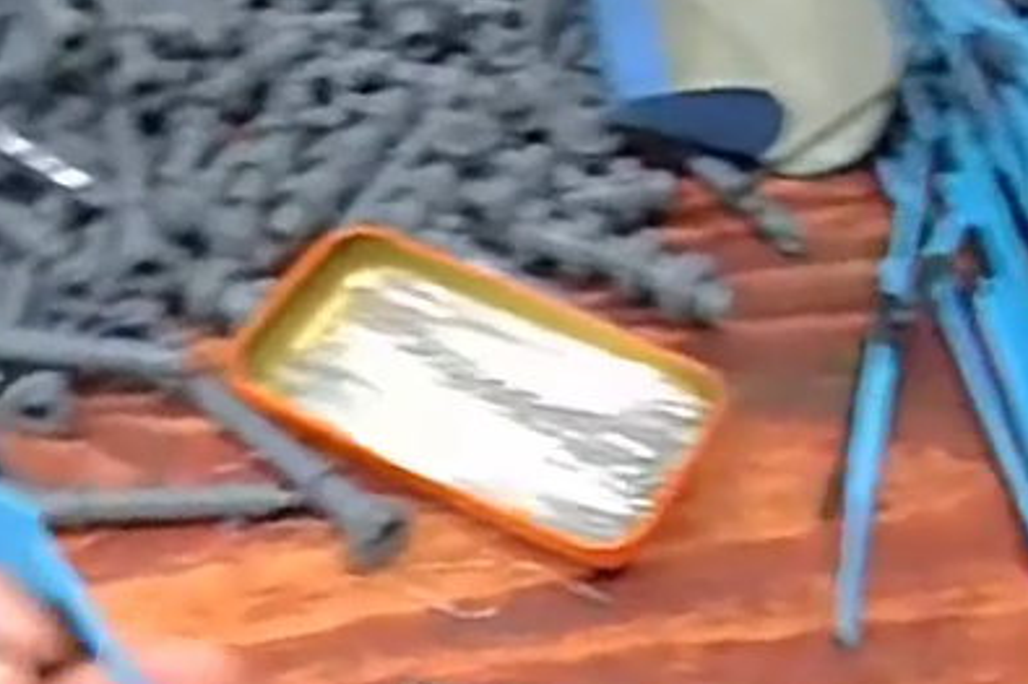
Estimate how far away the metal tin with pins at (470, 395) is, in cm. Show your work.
Edges: (269, 292), (684, 486)
True span ≈ 14.3 cm
Span in pixels = √((684 − 269)² + (486 − 292)²) = 458 px
Focal length ≈ 1690 px
Depth = focal length × true span ÷ span in pixels = 1690 × 14.3 ÷ 458 = 52.8 cm
